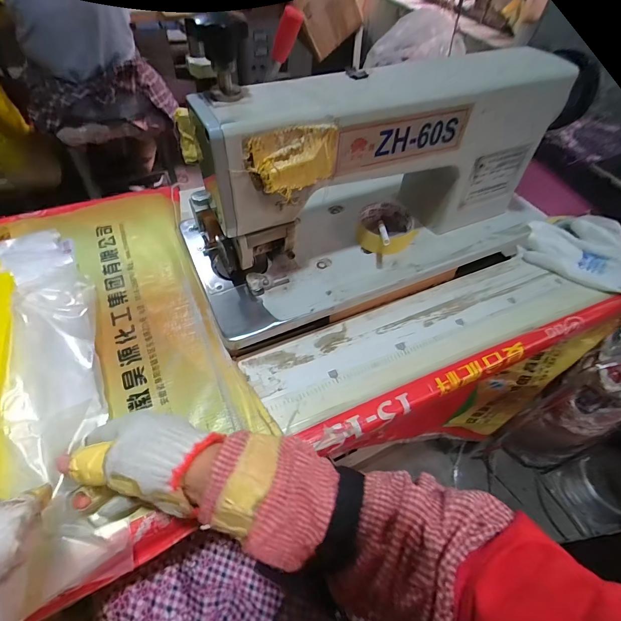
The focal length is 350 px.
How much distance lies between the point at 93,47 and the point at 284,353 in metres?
1.221

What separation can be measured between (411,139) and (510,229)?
0.871 ft

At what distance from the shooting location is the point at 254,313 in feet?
1.381

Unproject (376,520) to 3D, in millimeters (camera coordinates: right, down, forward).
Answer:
(47, 149, 246)

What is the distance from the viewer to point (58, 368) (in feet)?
1.136

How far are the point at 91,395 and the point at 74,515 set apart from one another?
10.7 centimetres

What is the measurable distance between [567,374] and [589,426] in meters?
0.140

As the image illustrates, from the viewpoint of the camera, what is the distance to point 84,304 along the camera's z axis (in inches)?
16.12

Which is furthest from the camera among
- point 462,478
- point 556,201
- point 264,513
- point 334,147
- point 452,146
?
point 462,478

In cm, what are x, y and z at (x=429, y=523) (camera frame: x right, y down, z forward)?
(8.5, 15.2, 24.8)

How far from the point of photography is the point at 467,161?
44.2 cm

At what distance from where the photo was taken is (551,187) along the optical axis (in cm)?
64.1

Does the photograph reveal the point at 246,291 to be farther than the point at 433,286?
No

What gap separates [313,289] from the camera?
0.445 meters

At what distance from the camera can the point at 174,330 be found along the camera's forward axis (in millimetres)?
417

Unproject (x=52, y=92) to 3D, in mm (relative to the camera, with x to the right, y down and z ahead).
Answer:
(-834, -706, 1120)

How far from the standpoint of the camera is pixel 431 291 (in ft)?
1.731

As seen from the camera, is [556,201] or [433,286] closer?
[433,286]

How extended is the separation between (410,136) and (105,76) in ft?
3.930

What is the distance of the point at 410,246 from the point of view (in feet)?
1.656

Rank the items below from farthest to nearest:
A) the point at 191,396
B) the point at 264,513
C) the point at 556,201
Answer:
1. the point at 556,201
2. the point at 191,396
3. the point at 264,513

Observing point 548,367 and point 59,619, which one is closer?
point 59,619

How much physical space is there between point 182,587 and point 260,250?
0.392 m
